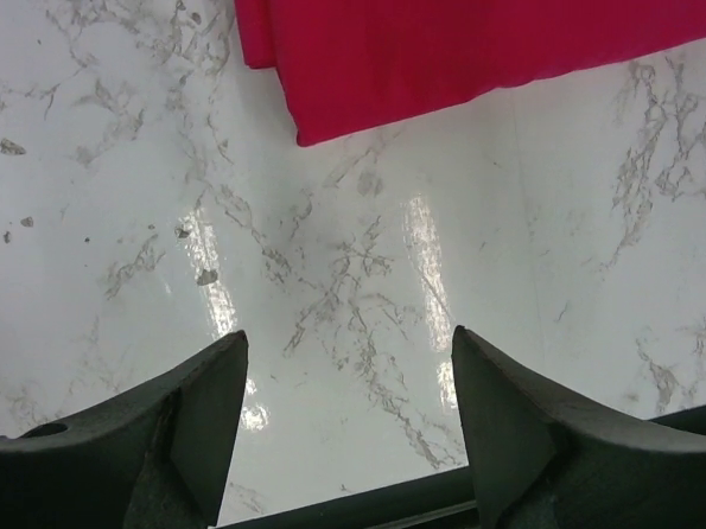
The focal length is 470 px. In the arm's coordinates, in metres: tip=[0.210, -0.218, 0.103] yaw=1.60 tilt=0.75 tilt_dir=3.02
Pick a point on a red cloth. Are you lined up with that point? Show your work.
Red cloth: pixel (361, 63)
Going straight down, the gripper lands at: (326, 296)
Gap right in the image ≈ 0.015 m
Gap up in the image ≈ 0.107 m
Image right, in the arm's axes = (cos(yaw), sin(yaw)) = (cos(1.60), sin(1.60)) = (-0.029, 1.000)
Image up, in the arm's axes = (-sin(yaw), cos(yaw)) = (-1.000, -0.029)
Move = gap right × image right + gap up × image up = 0.015 × (-0.029, 1.000) + 0.107 × (-1.000, -0.029) = (-0.107, 0.012) m
Goal = tip + move = (0.210, -0.218) + (-0.107, 0.012) = (0.103, -0.206) m
Length of the move = √((-0.107)² + 0.012²) = 0.108 m
Lined up (within 0.02 m)? 0.108 ≥ 0.02, so no
